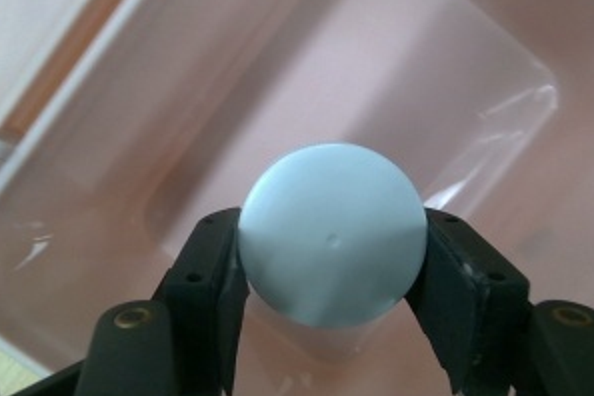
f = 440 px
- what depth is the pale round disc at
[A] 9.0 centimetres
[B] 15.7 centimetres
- [A]
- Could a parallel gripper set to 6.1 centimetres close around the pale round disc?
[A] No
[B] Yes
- [B]
